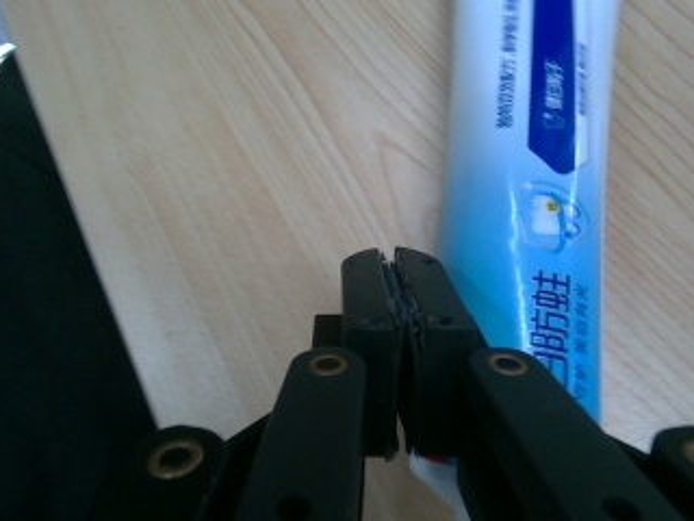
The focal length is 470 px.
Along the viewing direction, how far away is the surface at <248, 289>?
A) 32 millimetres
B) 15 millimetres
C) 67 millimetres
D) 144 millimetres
D
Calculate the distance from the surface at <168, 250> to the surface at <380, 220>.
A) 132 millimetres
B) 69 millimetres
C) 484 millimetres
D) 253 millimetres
B
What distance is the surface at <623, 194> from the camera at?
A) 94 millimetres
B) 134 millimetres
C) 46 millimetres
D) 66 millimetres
B
